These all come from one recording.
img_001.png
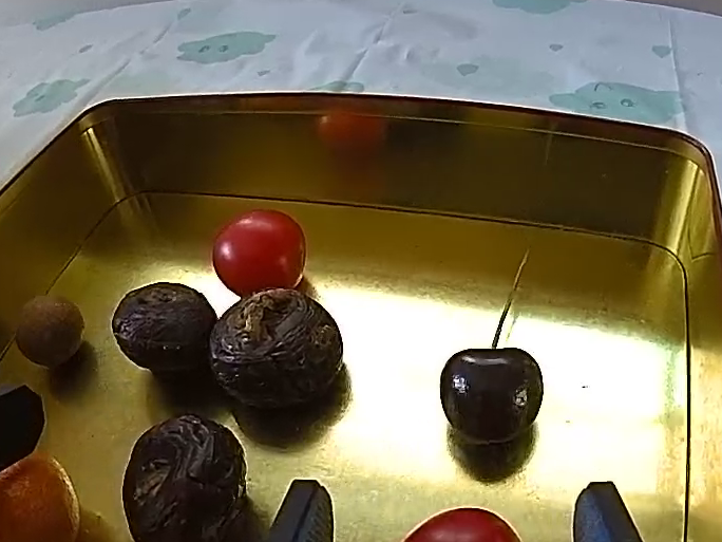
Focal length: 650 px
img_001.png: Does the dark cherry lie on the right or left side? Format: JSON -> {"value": "right"}
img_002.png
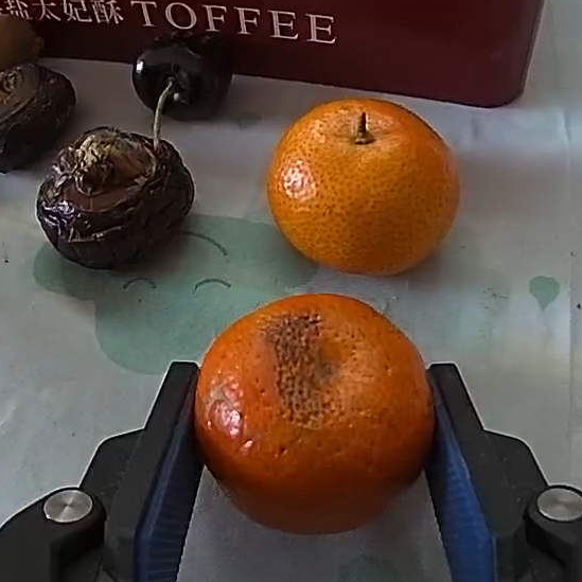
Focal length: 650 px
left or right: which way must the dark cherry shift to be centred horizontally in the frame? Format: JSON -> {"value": "right"}
